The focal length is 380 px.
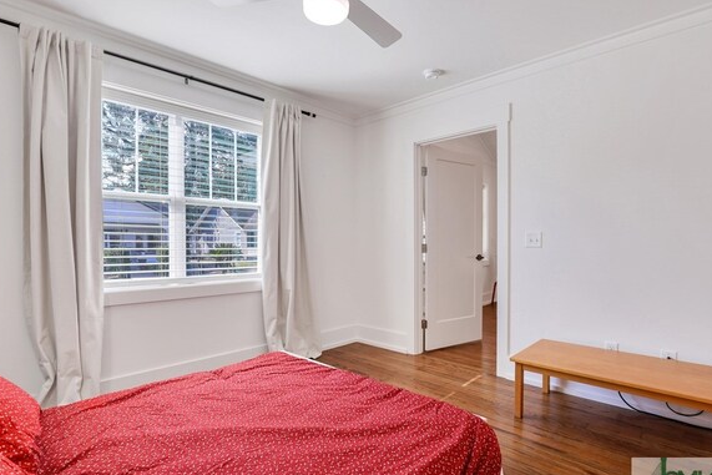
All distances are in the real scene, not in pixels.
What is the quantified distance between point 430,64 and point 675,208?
78.6 inches

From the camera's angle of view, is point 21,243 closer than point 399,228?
Yes

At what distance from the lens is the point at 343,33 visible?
8.69ft

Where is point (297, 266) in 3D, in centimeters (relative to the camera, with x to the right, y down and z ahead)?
(-58, 28, 378)

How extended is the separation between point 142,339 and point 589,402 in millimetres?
3305

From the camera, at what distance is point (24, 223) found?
7.90 ft

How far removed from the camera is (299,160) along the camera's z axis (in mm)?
3784

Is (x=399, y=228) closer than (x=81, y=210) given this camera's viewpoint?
No

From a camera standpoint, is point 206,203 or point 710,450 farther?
point 206,203

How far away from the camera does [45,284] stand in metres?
2.44

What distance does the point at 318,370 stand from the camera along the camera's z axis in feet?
6.44

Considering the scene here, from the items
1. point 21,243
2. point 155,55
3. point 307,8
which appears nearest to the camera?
point 307,8

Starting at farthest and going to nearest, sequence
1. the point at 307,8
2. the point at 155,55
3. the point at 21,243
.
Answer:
1. the point at 155,55
2. the point at 21,243
3. the point at 307,8

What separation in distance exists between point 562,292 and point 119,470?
291 cm

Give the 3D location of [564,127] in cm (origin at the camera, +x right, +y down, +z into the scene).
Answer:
(158, -83, 292)

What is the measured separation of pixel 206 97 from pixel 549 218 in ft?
9.72

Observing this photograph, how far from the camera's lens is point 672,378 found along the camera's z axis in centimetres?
211

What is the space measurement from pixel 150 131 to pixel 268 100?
3.59 feet

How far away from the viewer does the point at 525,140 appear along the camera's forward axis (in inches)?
123

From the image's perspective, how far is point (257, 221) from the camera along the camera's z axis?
3669 mm

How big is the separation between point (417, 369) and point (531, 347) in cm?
110

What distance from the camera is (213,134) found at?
11.1 ft

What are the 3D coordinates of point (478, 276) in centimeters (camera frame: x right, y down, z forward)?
(143, 45, 446)
